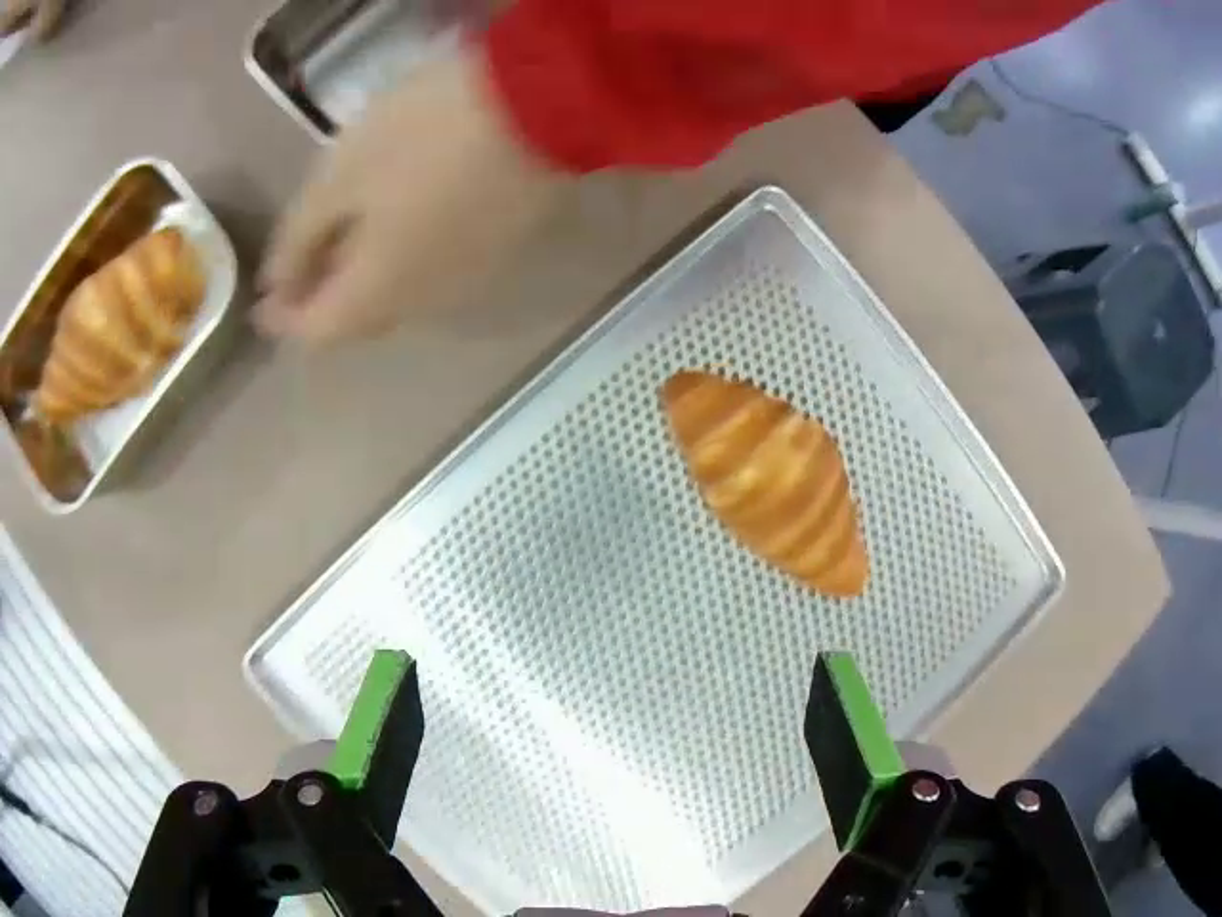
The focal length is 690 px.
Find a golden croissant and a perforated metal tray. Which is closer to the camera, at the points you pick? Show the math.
Golden croissant: pixel (768, 480), depth ≈ 32.1 cm
Perforated metal tray: pixel (575, 633), depth ≈ 36.7 cm
Depths: 32.1 < 36.7
Closer to the camera: golden croissant
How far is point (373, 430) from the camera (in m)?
0.36
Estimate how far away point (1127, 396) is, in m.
0.86
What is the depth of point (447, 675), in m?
0.37
